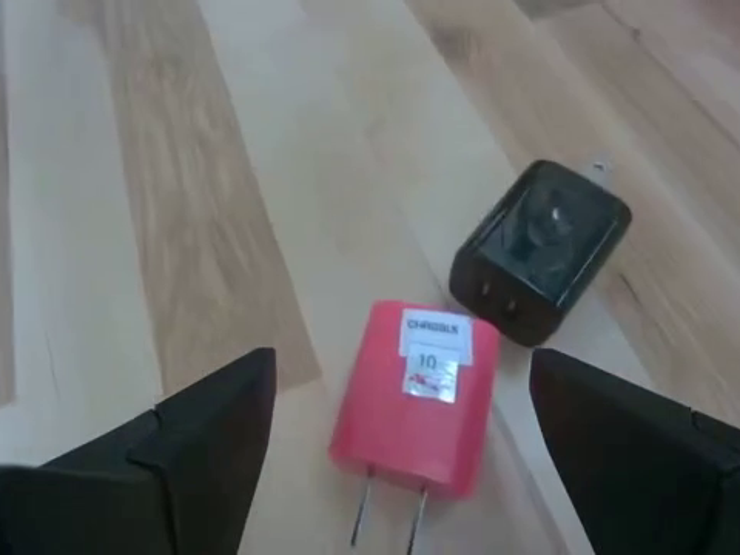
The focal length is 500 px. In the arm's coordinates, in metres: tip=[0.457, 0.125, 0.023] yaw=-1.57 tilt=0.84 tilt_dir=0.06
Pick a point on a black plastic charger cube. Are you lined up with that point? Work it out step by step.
Black plastic charger cube: pixel (532, 255)
Spot straight below the gripper: (406, 371)
Error right in the image ≈ 0.033 m
Error up in the image ≈ 0.029 m
Image right, in the arm's axes = (cos(yaw), sin(yaw)) = (cos(-1.57), sin(-1.57)) = (0.001, -1.000)
Image up, in the arm's axes = (-sin(yaw), cos(yaw)) = (1.000, 0.001)
Move = error right × image right + error up × image up = 0.033 × (0.001, -1.000) + 0.029 × (1.000, 0.001) = (0.029, -0.033) m
Target = tip + move = (0.457, 0.125) + (0.029, -0.033) = (0.486, 0.092) m
Length of the move = √(0.029² + (-0.033)²) = 0.044 m
Lined up (within 0.02 m)? 0.044 ≥ 0.02, so no
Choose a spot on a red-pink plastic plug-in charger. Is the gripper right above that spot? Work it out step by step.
Red-pink plastic plug-in charger: pixel (409, 437)
Spot straight below the gripper: (406, 371)
Error right in the image ≈ 0.000 m
Error up in the image ≈ -0.015 m
Image right, in the arm's axes = (cos(yaw), sin(yaw)) = (cos(-1.57), sin(-1.57)) = (0.001, -1.000)
Image up, in the arm's axes = (-sin(yaw), cos(yaw)) = (1.000, 0.001)
Move = error right × image right + error up × image up = 0.000 × (0.001, -1.000) + (-0.015) × (1.000, 0.001) = (-0.015, 0.000) m
Target = tip + move = (0.457, 0.125) + (-0.015, 0.000) = (0.442, 0.125) m
Length of the move = √((-0.015)² + 0.000²) = 0.015 m
Lined up (within 0.02 m)? 0.015 < 0.02, so yes
